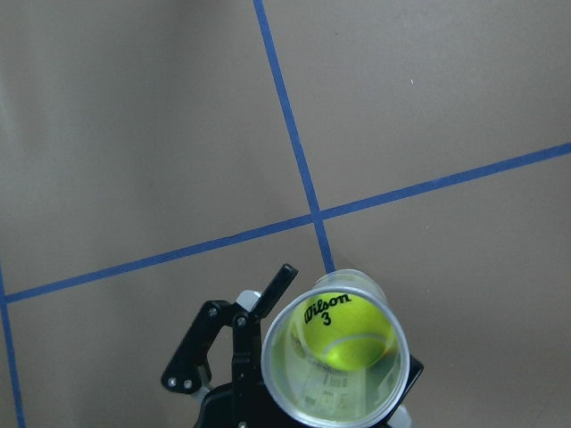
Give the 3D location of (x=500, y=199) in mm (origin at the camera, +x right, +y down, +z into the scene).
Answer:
(212, -13, 407)

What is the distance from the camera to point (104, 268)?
1.595 ft

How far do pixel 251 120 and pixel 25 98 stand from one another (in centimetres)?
30.1

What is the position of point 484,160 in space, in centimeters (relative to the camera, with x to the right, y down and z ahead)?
(20.0, -5.2, 41.2)

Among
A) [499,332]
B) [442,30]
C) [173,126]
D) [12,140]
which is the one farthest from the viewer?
[12,140]

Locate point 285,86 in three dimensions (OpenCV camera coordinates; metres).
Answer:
(-0.001, -0.140, 0.457)

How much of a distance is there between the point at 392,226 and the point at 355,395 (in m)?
0.22

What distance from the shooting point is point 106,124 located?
498 mm

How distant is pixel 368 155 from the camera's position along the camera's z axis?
17.12 inches

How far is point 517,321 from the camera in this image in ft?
1.30

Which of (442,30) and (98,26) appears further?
(98,26)

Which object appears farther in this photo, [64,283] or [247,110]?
[64,283]

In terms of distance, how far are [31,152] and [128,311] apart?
0.779ft

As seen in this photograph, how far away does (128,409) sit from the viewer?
0.47 metres

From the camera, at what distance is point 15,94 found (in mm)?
525

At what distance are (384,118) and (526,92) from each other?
0.14 meters

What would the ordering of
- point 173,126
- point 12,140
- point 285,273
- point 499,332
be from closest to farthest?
point 285,273 → point 499,332 → point 173,126 → point 12,140

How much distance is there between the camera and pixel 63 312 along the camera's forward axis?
0.49 meters

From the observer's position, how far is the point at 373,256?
42.7cm

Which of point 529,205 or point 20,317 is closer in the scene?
point 529,205

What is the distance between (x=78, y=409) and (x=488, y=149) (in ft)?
1.77

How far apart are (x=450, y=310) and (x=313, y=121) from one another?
0.790 ft

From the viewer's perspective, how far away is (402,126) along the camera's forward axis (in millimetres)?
430
